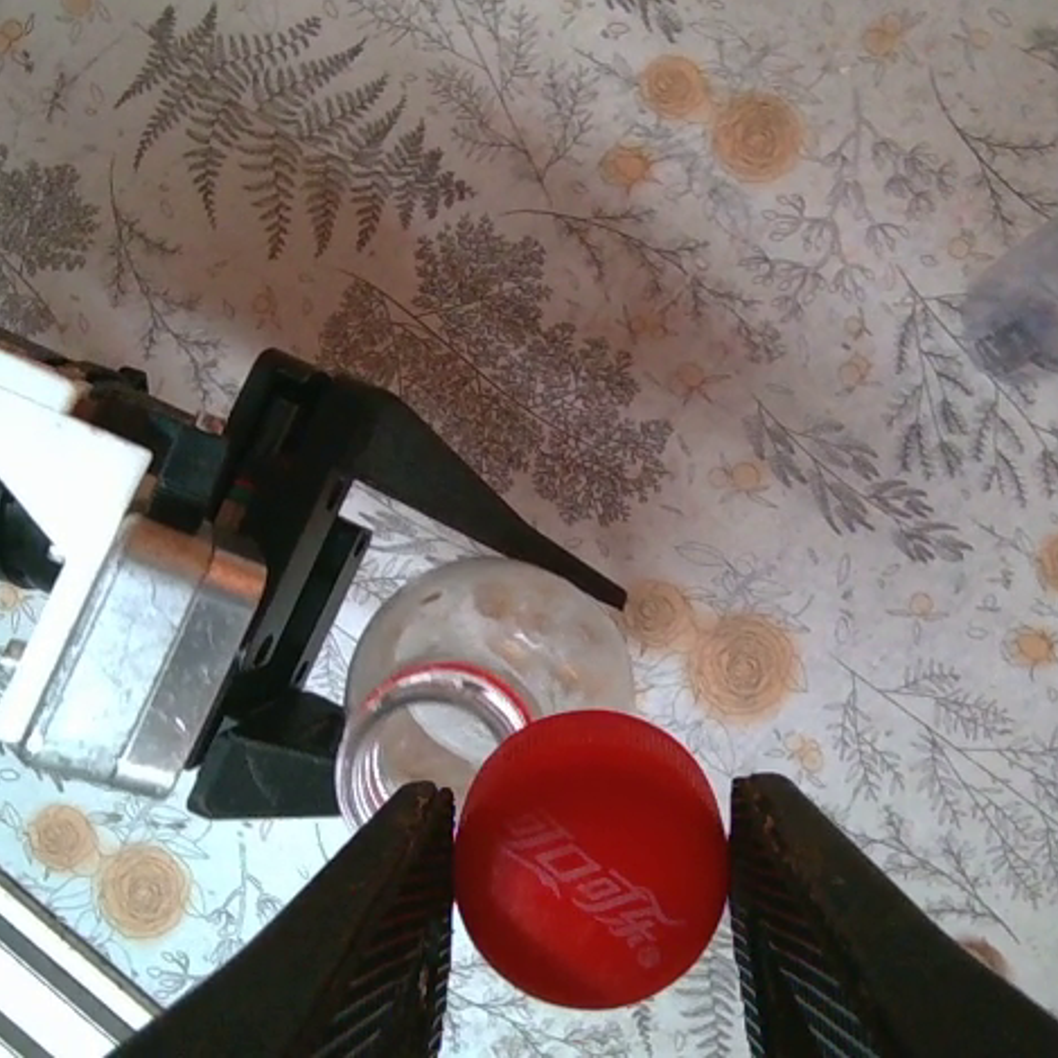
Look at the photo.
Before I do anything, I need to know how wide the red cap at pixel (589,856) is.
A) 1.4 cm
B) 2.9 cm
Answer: B
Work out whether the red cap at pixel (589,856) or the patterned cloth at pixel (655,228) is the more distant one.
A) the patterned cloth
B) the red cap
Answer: A
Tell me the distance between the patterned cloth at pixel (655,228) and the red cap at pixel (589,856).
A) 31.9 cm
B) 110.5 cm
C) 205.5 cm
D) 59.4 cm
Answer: A
